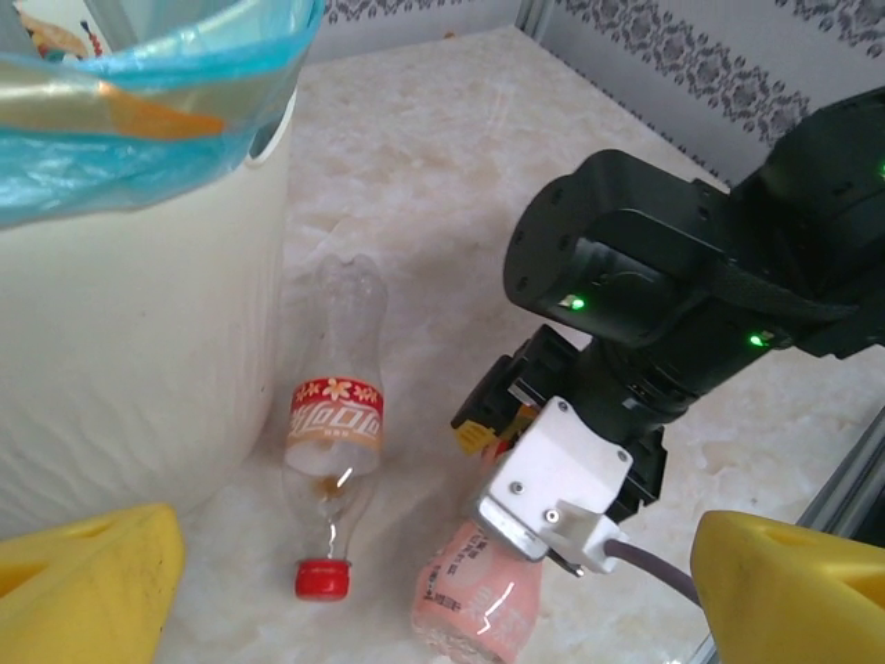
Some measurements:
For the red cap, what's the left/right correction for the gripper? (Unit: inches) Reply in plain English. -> Close to 2.5 in left.
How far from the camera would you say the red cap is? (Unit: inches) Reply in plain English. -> Around 11.8 in.
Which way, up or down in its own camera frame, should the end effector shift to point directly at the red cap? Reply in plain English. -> Camera frame says down.
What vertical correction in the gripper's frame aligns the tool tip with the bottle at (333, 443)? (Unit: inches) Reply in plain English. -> Go 5.2 in down.
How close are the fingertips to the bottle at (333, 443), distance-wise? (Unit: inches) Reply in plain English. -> Around 9.8 in, I'd say.
